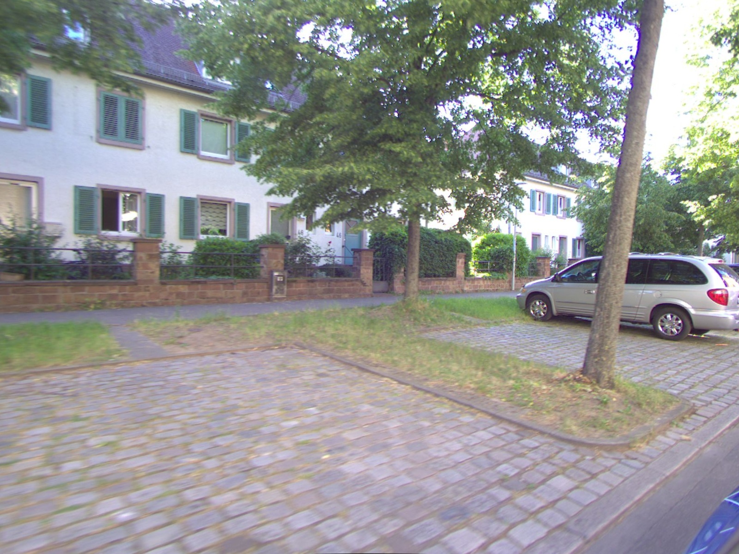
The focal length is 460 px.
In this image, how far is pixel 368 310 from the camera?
10.7m

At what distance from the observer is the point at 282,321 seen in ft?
28.8

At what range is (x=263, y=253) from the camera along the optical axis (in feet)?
42.5

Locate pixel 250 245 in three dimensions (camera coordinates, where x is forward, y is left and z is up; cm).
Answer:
(1360, 353, 91)

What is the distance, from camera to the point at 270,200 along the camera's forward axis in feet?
56.3

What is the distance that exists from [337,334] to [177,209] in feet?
31.4

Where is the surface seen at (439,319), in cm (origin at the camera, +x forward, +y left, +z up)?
(1033, -157, -92)

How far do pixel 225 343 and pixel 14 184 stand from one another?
9823 mm

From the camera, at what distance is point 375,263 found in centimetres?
1647

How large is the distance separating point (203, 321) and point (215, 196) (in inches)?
325

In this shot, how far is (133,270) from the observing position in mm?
10914

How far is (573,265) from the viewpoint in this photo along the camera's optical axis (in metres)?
11.2

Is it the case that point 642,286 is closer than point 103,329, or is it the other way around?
point 103,329

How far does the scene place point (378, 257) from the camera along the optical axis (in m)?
16.3

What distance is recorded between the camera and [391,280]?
16.0 m

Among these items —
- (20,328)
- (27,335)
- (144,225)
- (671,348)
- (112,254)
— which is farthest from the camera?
(144,225)

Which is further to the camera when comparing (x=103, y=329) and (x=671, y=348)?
(x=671, y=348)

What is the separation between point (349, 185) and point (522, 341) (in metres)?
4.36

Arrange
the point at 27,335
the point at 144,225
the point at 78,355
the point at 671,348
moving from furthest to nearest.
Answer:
the point at 144,225 → the point at 671,348 → the point at 27,335 → the point at 78,355

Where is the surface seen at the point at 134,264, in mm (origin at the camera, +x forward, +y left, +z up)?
(10750, 5510, 290)

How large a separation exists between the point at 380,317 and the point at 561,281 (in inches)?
186

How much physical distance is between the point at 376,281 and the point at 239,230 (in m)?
5.21

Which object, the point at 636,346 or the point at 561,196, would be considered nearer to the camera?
the point at 636,346
